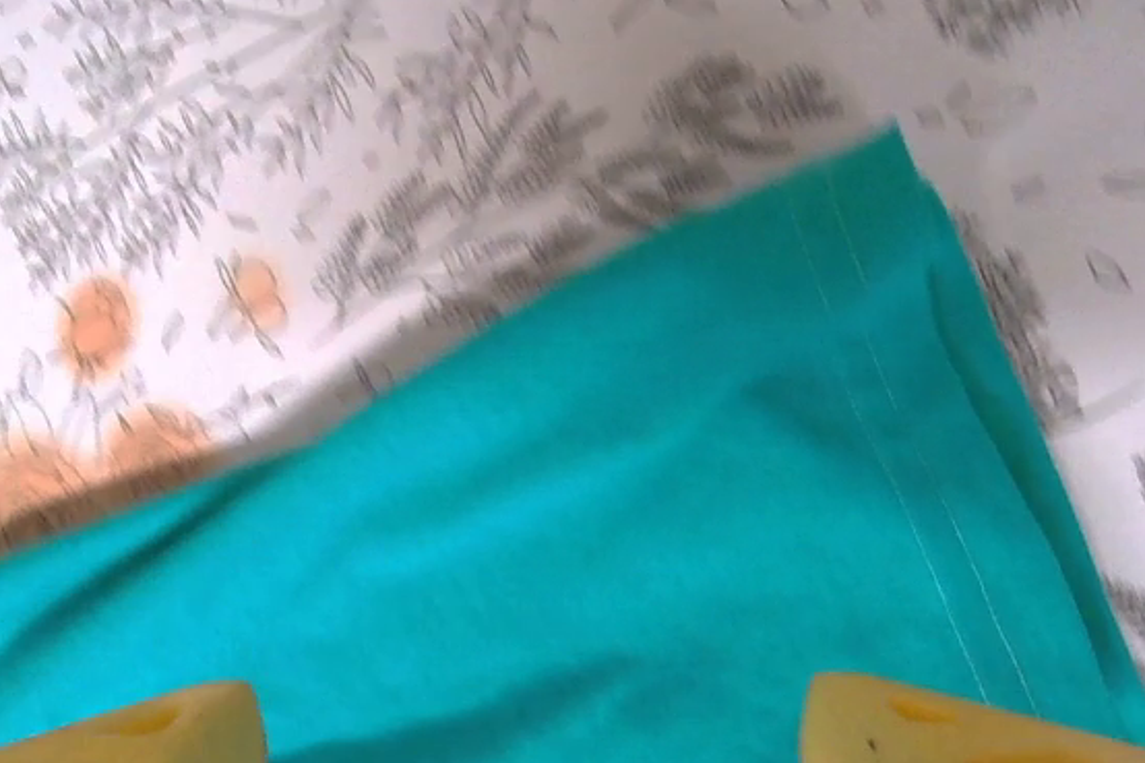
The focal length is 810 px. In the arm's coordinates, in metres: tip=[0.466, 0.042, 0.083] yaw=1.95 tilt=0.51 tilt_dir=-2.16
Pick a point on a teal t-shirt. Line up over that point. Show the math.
Teal t-shirt: pixel (532, 613)
Where the gripper would land: (628, 588)
Gap right in the picture ~ -0.020 m
Gap up in the picture ~ -0.006 m
Picture right, in the arm's axes = (cos(yaw), sin(yaw)) = (cos(1.95), sin(1.95)) = (-0.370, 0.929)
Picture up, in the arm's axes = (-sin(yaw), cos(yaw)) = (-0.929, -0.370)
Move = gap right * picture right + gap up * picture up = -0.020 * (-0.370, 0.929) + (-0.006) * (-0.929, -0.370) = (0.013, -0.016) m
Goal = tip + move = (0.466, 0.042) + (0.013, -0.016) = (0.479, 0.026) m
Distance to move = sqrt(0.013**2 + (-0.016)**2) = 0.021 m
Already lined up (within 0.02 m)? 0.021 >= 0.02, so no
